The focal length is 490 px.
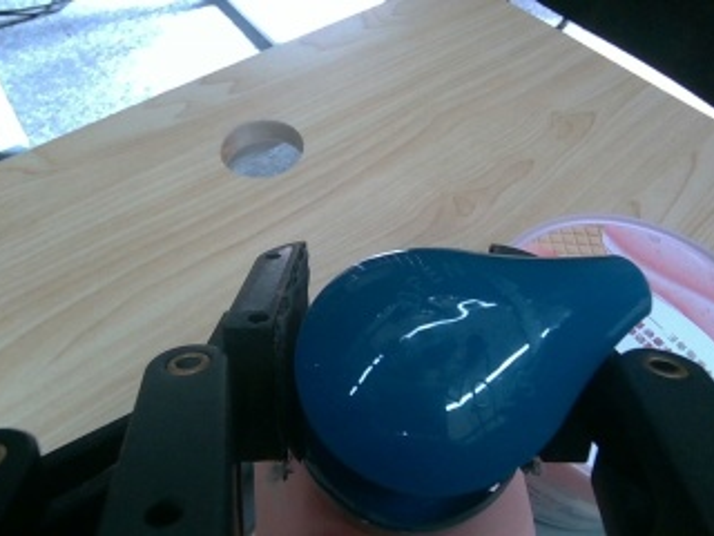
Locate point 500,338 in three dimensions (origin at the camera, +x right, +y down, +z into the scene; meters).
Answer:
(0.022, 0.011, 0.074)

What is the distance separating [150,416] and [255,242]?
0.646 ft

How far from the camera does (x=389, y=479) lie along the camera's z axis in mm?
69

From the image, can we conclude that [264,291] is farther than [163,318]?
No

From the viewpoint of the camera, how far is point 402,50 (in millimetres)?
350

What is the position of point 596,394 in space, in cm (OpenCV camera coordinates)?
(3.9, 2.0, 7.8)

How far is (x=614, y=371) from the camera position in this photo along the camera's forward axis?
2.91 inches

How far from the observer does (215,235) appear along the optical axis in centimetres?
25.6

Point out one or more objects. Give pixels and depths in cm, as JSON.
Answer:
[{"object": "glossy blue teardrop-shaped plastic cap", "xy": [460, 369], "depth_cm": 7.2}]

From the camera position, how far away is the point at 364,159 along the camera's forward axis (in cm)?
28.9

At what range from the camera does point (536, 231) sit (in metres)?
0.17

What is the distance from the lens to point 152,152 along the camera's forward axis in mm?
290

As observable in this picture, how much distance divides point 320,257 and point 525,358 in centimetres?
18.3

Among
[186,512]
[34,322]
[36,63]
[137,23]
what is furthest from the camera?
[137,23]

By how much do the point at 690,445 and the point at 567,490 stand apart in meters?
0.09

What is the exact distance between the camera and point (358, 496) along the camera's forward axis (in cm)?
7.8

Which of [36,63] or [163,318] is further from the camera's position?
[36,63]

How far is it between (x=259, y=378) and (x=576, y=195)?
0.25 m
